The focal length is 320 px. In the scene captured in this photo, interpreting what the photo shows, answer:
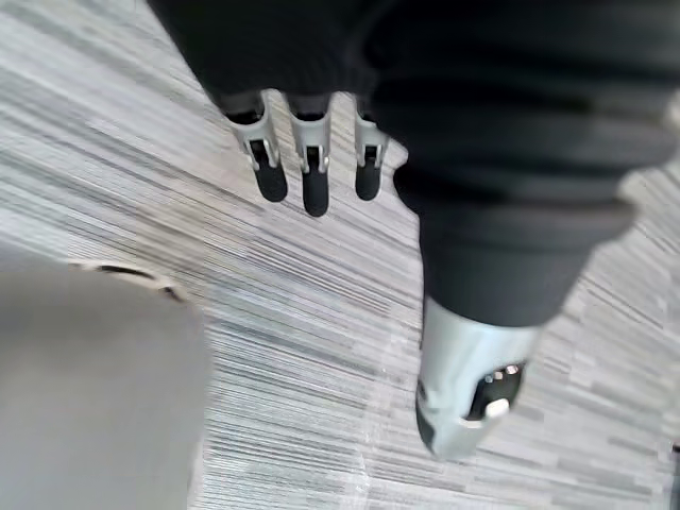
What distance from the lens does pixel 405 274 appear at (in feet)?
2.214

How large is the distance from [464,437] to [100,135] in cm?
58.8

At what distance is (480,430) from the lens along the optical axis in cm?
7.9

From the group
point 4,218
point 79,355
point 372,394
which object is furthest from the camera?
point 372,394

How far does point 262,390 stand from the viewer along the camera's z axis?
535 millimetres

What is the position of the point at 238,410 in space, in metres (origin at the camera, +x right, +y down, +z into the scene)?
(-0.180, 0.238, 0.516)

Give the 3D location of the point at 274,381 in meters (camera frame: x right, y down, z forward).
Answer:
(-0.128, 0.202, 0.544)

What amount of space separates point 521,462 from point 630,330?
1.997 ft

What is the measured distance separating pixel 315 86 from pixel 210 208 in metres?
0.487

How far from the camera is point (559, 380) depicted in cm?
86.5

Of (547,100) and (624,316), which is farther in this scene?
(624,316)

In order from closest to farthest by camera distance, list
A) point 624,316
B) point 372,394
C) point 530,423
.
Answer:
1. point 372,394
2. point 530,423
3. point 624,316

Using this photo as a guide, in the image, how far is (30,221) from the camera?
419 mm

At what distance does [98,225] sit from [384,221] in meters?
0.476

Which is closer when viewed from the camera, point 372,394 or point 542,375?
point 372,394

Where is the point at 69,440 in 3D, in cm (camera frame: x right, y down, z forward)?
(-14.1, 8.9, 15.8)

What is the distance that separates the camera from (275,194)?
20.0 cm

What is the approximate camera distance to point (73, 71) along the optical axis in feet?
1.478

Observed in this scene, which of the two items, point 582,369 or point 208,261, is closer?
point 208,261

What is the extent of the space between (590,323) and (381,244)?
28.86 inches

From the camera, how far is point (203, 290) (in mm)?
504

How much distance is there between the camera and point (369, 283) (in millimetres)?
636

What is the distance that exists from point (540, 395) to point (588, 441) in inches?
9.88
